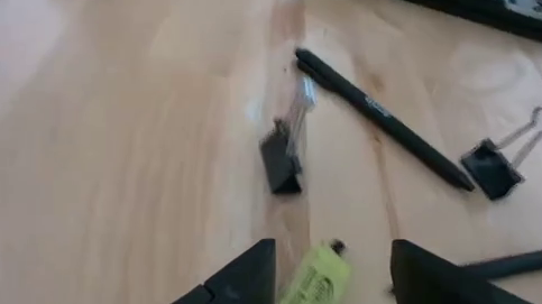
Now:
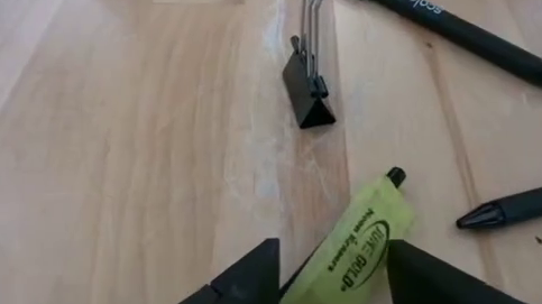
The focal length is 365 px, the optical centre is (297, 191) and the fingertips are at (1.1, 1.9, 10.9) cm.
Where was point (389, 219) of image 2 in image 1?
[332, 278]
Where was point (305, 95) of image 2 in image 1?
[281, 169]
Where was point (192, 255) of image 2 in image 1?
[173, 294]
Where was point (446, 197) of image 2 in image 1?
[380, 266]
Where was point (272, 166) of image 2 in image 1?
[246, 223]
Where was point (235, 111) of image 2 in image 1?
[217, 169]
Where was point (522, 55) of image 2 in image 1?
[445, 162]
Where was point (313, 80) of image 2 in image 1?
[290, 158]
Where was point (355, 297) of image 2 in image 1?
out of view
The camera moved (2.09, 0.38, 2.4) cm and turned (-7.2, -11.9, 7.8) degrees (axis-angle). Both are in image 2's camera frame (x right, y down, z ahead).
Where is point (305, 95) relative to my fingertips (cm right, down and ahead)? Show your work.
Same point in image 1: (281, 169)
Lens distortion: small
Corrected for the turn = (281, 169) rotated by (7.2, 11.9, -7.8) degrees = (351, 119)
Parallax in x = 351 - 305 = 46 px
Pixels from centre = 351 - 297 = 54 px
Depth = (focal length × move right - pixels from centre × move ahead) / parallax = (365 × 2.09 - 54 × 2.4) / 46 = (762.85 - 129.6) / 46 = 633.25 / 46 = 13.8 cm
Right of the camera = (x - centre x) × depth / focal length = (305 - 297) × 13.8 / 365 = 0.3 cm
Down from the camera = (y - centre y) × depth / focal length = (95 - 191) × 13.8 / 365 = -3.6 cm
From the fingertips = (right, down, depth) - fingertips = (0.3, -3.6, 13.8) - (1.1, 1.9, 10.9) = (-0.8, -5.5, 2.9) cm
If I closed now, would that point be between the fingertips? no
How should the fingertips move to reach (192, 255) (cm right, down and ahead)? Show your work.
Same point in image 1: (173, 294)
Lens distortion: small
Corrected for the turn = (173, 294) rotated by (7.2, 11.9, -7.8) degrees = (266, 252)
Parallax in x = 266 - 192 = 74 px
Pixels from centre = 266 - 297 = -31 px
Depth = (focal length × move right - pixels from centre × move ahead) / parallax = (365 × 2.09 - (-31) × 2.4) / 74 = (762.85 - (-74.4)) / 74 = 837.25 / 74 = 11.3 cm
Right of the camera = (x - centre x) × depth / focal length = (192 - 297) × 11.3 / 365 = -3.3 cm
Down from the camera = (y - centre y) × depth / focal length = (255 - 191) × 11.3 / 365 = 2.0 cm
From the fingertips = (right, down, depth) - fingertips = (-3.3, 2.0, 11.3) - (1.1, 1.9, 10.9) = (-4.4, 0.1, 0.4) cm
If I closed now, would that point be between the fingertips? maybe
